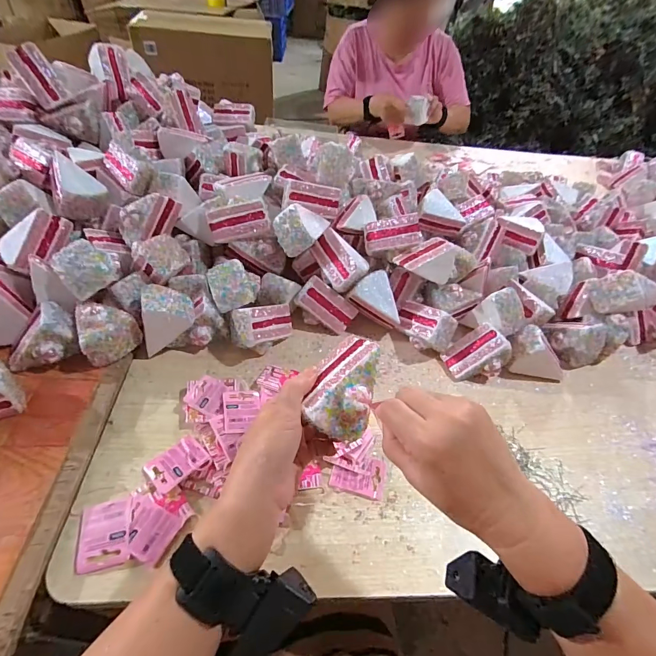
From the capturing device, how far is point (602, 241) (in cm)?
77.7

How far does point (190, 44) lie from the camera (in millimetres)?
1585

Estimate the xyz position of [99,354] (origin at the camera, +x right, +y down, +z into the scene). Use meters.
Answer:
(-0.282, 0.033, 0.462)

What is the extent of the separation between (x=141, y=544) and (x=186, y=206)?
18.29 inches

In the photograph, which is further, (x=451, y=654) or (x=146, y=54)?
(x=146, y=54)

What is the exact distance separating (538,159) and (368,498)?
3.930 feet

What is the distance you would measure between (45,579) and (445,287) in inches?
23.31

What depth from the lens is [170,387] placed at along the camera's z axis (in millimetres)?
492

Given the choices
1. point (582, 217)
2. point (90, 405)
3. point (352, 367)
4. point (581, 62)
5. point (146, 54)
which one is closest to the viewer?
point (352, 367)

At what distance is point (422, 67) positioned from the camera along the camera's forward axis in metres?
1.158

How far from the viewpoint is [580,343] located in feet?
1.861

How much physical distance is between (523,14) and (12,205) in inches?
106.52

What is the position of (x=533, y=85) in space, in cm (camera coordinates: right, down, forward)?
(123.5, -145.7, 225.0)

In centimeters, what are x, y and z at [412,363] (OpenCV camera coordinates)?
(12.8, 5.4, 56.4)

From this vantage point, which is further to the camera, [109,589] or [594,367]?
[594,367]

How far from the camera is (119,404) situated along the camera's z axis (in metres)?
0.462

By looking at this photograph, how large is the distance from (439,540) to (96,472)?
0.377 meters

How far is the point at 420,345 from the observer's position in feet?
1.834

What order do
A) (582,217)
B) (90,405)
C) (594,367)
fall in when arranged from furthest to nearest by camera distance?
(582,217), (594,367), (90,405)

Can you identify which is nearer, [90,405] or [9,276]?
[90,405]

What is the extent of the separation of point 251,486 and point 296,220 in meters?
0.379

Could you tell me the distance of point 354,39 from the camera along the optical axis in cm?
113.6

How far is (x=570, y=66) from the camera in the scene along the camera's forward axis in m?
2.102
